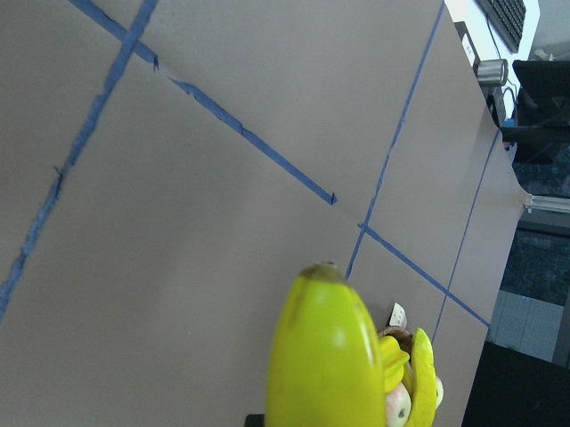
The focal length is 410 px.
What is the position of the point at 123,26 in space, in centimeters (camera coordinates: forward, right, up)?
(30.4, -11.9, 14.0)

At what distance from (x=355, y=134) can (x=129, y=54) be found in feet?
1.03

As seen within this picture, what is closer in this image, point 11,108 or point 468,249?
point 11,108

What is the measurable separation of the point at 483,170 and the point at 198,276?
78.1cm

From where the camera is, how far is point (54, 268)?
0.29 meters

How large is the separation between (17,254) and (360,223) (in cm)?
42.3

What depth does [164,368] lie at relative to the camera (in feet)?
1.24

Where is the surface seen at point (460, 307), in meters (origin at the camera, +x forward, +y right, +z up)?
(0.972, 0.412, -0.215)

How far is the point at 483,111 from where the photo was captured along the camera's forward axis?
88.2cm

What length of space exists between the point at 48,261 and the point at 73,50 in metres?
0.15

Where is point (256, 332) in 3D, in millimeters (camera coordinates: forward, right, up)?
(463, -33, -130)

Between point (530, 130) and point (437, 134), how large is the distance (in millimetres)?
508

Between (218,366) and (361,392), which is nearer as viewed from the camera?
(361,392)

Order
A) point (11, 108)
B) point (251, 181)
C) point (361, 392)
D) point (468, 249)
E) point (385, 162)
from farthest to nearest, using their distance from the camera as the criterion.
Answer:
point (468, 249) → point (385, 162) → point (251, 181) → point (11, 108) → point (361, 392)

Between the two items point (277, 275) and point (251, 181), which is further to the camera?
point (277, 275)

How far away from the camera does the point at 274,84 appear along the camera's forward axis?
1.393 feet

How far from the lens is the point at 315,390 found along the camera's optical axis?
119mm

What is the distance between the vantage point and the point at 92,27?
0.947 feet

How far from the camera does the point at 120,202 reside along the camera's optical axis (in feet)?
1.06

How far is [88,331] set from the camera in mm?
321

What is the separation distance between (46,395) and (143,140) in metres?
0.20

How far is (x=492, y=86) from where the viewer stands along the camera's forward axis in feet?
3.02

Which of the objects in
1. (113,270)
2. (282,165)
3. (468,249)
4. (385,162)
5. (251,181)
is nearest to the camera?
(113,270)
